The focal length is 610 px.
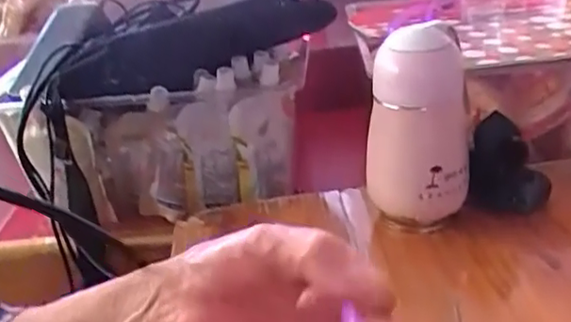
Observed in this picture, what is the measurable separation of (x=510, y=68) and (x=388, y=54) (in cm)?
15.1

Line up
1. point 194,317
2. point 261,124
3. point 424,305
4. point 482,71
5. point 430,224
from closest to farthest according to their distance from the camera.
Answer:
point 194,317
point 424,305
point 430,224
point 482,71
point 261,124

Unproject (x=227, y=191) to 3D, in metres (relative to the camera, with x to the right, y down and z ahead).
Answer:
(-0.055, 0.029, 0.582)

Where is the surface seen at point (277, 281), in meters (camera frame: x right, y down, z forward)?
(-0.003, 0.052, 0.264)

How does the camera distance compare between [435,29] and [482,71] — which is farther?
[482,71]

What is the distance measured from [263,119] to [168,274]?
302 mm

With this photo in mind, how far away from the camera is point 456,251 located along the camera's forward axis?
1.488ft

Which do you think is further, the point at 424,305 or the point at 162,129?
the point at 162,129

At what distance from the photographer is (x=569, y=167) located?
21.81 inches

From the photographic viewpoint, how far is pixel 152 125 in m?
0.56

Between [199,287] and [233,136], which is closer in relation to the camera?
[199,287]

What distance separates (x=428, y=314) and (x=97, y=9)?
48.6 centimetres

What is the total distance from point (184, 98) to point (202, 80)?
0.03 meters

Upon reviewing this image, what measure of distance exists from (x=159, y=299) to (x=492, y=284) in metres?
0.23

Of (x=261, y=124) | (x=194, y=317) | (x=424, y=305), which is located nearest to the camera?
(x=194, y=317)

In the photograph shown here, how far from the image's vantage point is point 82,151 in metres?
0.57

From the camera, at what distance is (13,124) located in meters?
0.56

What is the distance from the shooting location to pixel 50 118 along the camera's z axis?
53.6 cm

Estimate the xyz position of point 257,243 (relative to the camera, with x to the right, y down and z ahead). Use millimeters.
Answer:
(-12, 37, 271)

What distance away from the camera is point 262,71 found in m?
0.58

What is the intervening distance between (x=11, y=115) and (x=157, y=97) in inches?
5.39

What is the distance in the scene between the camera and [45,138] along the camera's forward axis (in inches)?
22.50

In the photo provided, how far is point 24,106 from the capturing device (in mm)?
554
